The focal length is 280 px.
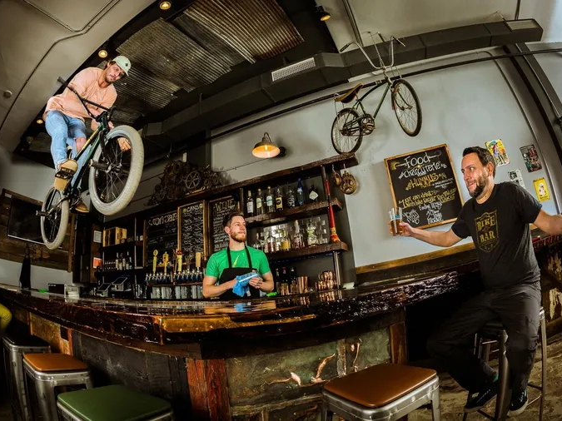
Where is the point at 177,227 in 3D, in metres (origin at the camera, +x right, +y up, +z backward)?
(-1.54, -0.25, -4.02)

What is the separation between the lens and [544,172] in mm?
1969

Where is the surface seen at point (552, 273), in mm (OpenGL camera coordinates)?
(1847, -430, -2030)

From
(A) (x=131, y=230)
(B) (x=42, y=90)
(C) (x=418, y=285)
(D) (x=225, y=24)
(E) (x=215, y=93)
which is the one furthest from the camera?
(A) (x=131, y=230)

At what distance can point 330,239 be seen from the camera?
3015 millimetres

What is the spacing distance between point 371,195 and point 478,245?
1224mm

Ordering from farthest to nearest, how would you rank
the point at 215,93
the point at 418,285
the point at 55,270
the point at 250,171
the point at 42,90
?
1. the point at 250,171
2. the point at 215,93
3. the point at 55,270
4. the point at 42,90
5. the point at 418,285

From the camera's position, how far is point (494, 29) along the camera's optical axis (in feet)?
7.06

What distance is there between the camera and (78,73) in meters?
1.75

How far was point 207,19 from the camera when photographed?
2.19 m

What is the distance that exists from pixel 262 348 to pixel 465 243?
2089mm

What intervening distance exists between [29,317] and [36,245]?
1.08 metres

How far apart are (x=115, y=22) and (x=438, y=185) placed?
2.89 meters

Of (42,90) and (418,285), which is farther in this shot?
(42,90)

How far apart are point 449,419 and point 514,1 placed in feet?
9.17

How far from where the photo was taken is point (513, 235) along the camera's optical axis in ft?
5.48

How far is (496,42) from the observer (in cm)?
219

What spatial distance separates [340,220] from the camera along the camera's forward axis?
3.12 meters

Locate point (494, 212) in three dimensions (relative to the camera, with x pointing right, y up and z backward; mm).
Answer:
(1259, -12, -1734)

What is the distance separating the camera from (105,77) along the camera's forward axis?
6.33ft

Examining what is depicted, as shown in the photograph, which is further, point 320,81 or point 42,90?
point 320,81

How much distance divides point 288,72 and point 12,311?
2887 millimetres

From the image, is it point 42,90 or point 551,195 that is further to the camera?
point 551,195
